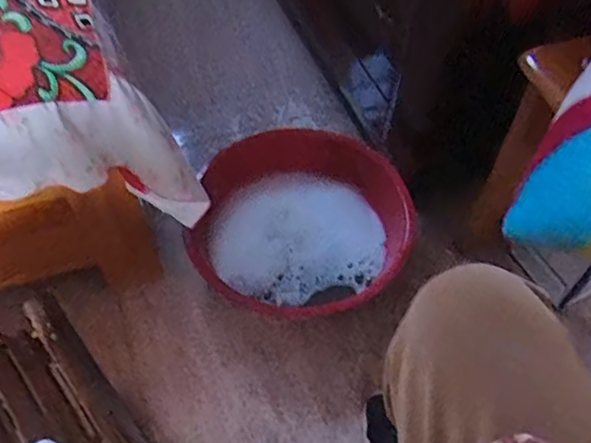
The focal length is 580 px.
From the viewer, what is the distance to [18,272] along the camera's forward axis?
93.4 cm

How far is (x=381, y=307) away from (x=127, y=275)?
0.460 metres

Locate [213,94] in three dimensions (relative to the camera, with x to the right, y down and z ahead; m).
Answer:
(-0.194, -0.303, 1.379)

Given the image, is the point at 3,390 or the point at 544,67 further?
the point at 544,67

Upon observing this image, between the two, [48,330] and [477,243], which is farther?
[477,243]

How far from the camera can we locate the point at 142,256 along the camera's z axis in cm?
101.5

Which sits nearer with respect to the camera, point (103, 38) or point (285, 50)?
point (103, 38)

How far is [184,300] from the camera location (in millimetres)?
1049

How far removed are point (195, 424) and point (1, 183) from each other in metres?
0.506

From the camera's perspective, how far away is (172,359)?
3.243 feet

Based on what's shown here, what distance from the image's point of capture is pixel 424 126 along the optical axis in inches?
38.68

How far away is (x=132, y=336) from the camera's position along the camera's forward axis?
1.003 metres

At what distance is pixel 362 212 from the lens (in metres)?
1.126

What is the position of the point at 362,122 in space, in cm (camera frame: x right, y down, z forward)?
(14.3, -21.2, 124.7)

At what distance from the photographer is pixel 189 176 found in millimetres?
699

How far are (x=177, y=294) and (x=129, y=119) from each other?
494mm

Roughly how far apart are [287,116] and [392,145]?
0.388m

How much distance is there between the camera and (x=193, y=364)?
98.7cm

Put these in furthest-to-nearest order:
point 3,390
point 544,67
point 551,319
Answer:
point 544,67 > point 3,390 > point 551,319

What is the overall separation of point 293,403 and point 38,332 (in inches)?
18.29

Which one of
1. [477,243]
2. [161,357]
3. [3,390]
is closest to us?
[3,390]

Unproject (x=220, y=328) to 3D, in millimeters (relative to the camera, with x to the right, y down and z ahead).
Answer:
(-132, 189, 1023)

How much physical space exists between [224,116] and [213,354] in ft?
2.033
